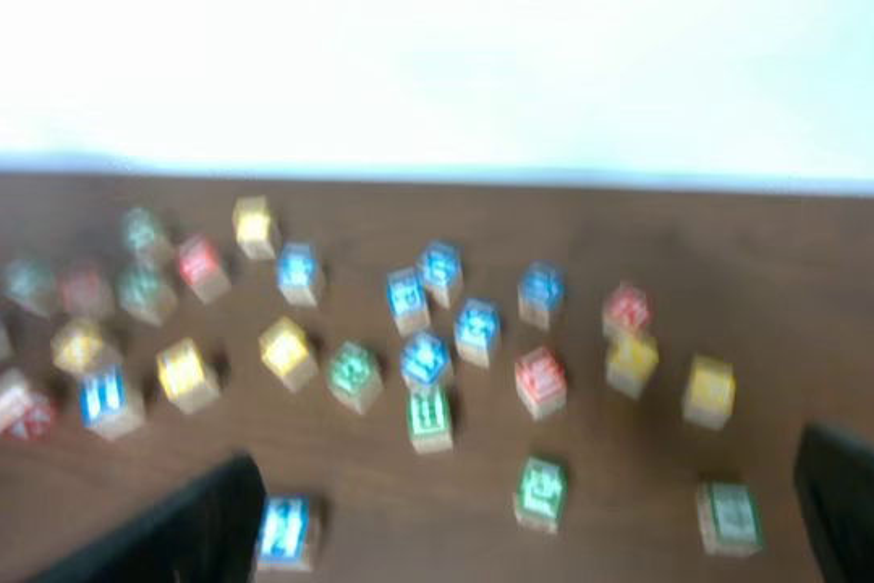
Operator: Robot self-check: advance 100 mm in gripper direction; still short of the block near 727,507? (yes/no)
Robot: Yes.
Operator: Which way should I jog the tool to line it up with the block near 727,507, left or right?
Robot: I'd say right.
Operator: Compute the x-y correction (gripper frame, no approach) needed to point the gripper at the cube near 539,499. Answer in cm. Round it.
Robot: Aligning the claw with the cube near 539,499 in the gripper frame takes 2 cm right and 21 cm down.
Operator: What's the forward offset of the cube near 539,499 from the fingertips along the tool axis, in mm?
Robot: Roughly 196 mm ahead of the tips.
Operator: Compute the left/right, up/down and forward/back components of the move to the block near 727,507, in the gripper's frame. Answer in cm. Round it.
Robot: In the gripper frame, the offset from the fingertips to the block near 727,507 is 15 cm right, 21 cm down and 19 cm forward.
